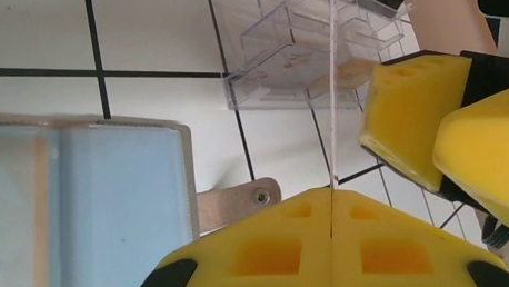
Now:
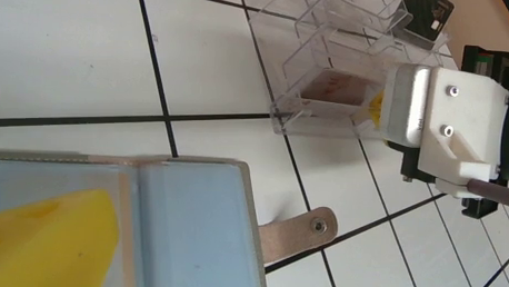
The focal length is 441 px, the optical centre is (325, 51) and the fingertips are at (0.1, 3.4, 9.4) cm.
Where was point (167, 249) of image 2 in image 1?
[89, 221]
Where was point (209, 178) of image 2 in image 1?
[143, 143]
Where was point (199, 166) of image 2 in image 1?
[133, 130]
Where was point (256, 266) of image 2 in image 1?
[190, 236]
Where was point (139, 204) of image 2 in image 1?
[59, 170]
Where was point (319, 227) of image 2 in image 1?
[262, 198]
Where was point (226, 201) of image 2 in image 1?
[161, 169]
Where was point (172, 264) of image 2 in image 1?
[95, 237]
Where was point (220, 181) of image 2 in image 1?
[156, 147]
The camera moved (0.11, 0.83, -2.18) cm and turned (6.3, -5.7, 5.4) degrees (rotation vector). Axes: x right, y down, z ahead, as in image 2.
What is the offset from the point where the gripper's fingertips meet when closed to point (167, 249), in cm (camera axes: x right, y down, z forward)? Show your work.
In image 1: (89, 221)
Lens distortion: small
Without the rotation = (89, 221) rotated by (-6.3, 5.7, -5.4) degrees = (151, 290)
Shift in y = 290 - 249 = 41 px
Pixels from centre = 290 - 51 = 239 px
Depth = (focal length * move down - pixels from centre * move ahead) / shift = (441 * 0.83 - 239 * (-2.18)) / 41 = (366.03 - (-521.02)) / 41 = 887.05 / 41 = 21.6 cm
Right of the camera ≈ -7.9 cm
Down from the camera ≈ 9.8 cm
From the fingertips = (right, down, depth) - fingertips = (-7.9, 9.8, 21.6) - (0.1, 3.4, 9.4) = (-8.0, 6.4, 12.2) cm
Is that point where the fingertips would close? no
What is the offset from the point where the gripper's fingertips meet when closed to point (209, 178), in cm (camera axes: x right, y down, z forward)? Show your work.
In image 1: (143, 143)
Lens distortion: small
Without the rotation = (143, 143) rotated by (-6.3, 5.7, -5.4) degrees = (199, 206)
Shift in y = 206 - 178 = 28 px
Pixels from centre = 206 - 51 = 155 px
Depth = (focal length * move down - pixels from centre * move ahead) / shift = (441 * 0.83 - 155 * (-2.18)) / 28 = (366.03 - (-337.9)) / 28 = 703.93 / 28 = 25.1 cm
Right of the camera = (x - centre x) * depth / focal length = (209 - 325) * 25.1 / 441 = -6.6 cm
Down from the camera = (y - centre y) * depth / focal length = (178 - 51) * 25.1 / 441 = 7.2 cm
From the fingertips = (right, down, depth) - fingertips = (-6.6, 7.2, 25.1) - (0.1, 3.4, 9.4) = (-6.7, 3.8, 15.7) cm
Is that point where the fingertips would close? no
